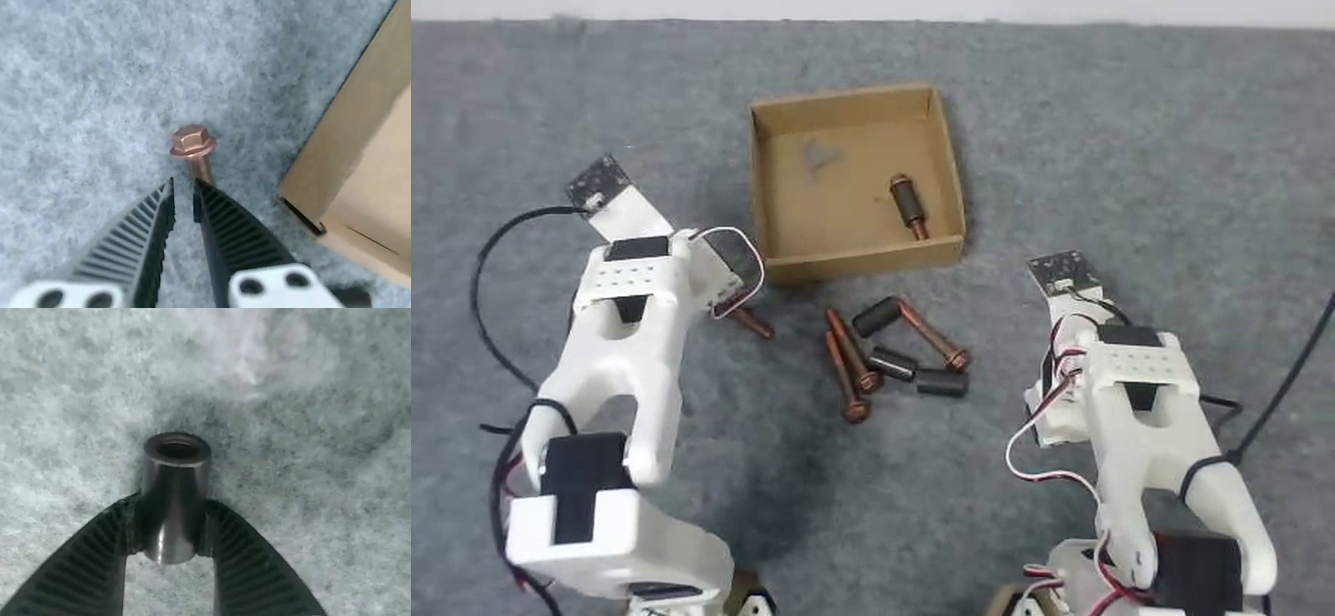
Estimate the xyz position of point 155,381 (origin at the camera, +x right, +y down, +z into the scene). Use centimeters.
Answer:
(-1.3, -2.2, 10.3)

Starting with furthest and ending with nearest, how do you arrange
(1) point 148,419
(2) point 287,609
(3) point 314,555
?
(3) point 314,555
(1) point 148,419
(2) point 287,609

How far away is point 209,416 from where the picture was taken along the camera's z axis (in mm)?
107

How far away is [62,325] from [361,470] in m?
0.091

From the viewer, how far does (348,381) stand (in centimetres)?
10.3

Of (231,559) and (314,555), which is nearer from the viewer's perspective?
(231,559)

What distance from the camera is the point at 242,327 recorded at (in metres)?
0.096

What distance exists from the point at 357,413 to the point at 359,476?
20mm

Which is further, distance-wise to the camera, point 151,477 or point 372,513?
point 372,513

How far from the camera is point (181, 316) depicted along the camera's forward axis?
0.095 meters

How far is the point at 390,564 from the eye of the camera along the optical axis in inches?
5.09

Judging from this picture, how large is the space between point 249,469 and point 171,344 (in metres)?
0.042

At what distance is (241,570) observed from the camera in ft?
0.310

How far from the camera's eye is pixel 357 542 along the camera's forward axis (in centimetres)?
12.5

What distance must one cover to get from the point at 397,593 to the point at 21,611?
0.384 ft

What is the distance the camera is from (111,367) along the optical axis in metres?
0.101

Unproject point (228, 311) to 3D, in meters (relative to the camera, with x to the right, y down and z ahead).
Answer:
(0.006, -0.037, 0.095)

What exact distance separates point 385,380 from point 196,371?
0.163ft

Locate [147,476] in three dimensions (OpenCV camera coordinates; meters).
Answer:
(-0.015, 0.004, 0.101)

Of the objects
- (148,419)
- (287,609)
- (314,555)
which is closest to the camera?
(287,609)

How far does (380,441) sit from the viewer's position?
11.0 centimetres

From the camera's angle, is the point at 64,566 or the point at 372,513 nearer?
the point at 64,566
